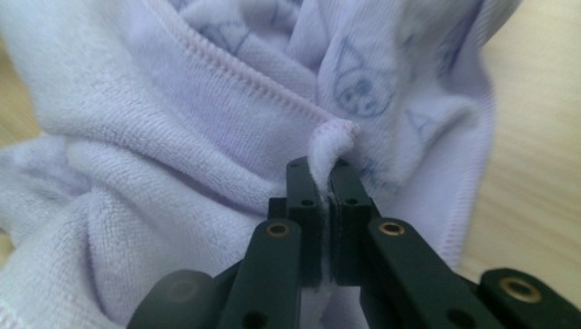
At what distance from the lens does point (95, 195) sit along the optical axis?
99 mm

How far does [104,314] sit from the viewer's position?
0.090 meters

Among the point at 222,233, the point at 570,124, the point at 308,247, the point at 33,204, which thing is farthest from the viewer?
the point at 570,124

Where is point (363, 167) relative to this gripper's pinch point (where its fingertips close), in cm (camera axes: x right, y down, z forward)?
(2.0, -0.5, 0.6)

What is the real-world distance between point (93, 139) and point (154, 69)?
0.032m

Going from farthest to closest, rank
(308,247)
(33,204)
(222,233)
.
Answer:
(33,204) → (222,233) → (308,247)

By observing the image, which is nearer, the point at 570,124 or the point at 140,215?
the point at 140,215

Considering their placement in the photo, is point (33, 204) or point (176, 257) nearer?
point (176, 257)

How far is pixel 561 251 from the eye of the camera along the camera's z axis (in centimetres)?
11.9

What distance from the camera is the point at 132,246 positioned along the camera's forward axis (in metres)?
0.095

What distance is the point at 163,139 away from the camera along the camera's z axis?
9.7cm

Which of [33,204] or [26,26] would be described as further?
[33,204]

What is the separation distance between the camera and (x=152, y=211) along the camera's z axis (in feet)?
0.320

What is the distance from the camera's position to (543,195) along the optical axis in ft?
0.432

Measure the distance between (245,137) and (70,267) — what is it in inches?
2.69

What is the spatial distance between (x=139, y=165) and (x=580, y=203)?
0.587 feet

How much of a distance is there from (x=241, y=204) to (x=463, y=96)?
12.2cm

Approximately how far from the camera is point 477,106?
148 mm

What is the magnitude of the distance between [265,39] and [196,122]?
7.6 cm

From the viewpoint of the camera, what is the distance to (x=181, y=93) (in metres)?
0.108

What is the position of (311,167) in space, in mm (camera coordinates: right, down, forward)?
(8, 1, 103)

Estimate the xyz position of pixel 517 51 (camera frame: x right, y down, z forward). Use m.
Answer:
(0.140, -0.069, 0.181)

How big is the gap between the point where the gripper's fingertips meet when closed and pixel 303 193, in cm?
2.9

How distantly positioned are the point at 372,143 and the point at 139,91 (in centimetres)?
8.6

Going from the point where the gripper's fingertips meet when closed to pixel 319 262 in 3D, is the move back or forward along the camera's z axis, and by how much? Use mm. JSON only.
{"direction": "back", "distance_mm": 31}

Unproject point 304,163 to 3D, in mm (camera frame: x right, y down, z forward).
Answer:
(5, 0, 106)

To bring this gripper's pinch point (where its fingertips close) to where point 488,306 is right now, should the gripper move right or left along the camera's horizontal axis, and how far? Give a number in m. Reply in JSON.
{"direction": "right", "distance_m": 0.027}
